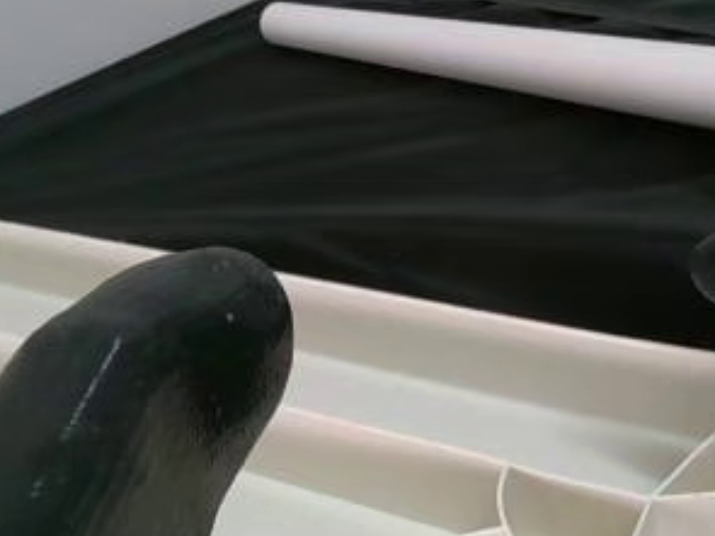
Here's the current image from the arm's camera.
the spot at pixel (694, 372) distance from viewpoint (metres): 0.265
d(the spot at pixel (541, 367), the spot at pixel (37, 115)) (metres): 0.369
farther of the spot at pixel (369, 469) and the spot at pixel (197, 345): spot at pixel (369, 469)
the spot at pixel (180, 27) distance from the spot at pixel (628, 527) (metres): 0.492
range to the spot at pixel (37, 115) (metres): 0.557
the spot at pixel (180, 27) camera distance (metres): 0.643
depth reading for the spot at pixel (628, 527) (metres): 0.237
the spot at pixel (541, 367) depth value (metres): 0.287
